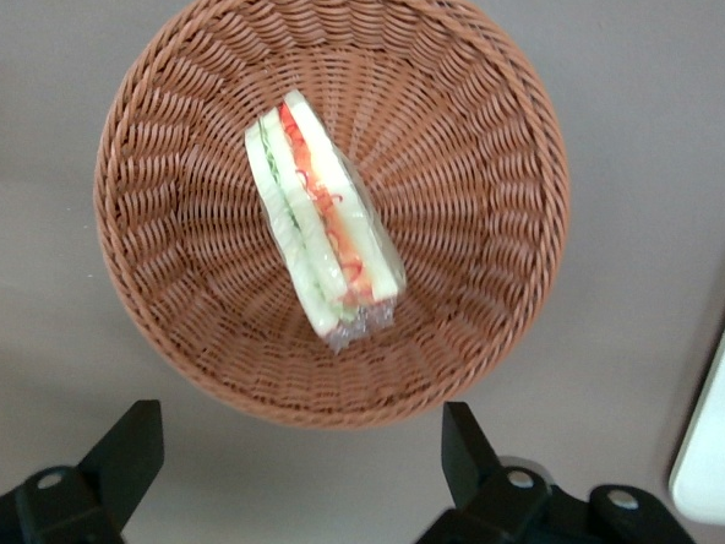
**The gripper should point straight at the basket near x=424, y=91. How far must it move in each in-plane direction? Tell me briefly.**
Roughly 2.7 inches to the right and 5.3 inches up.

**How far must I push the gripper forward so the fingertips line up with the basket near x=424, y=91? Tell me briefly.**
Roughly 6.8 inches ahead of the tips.

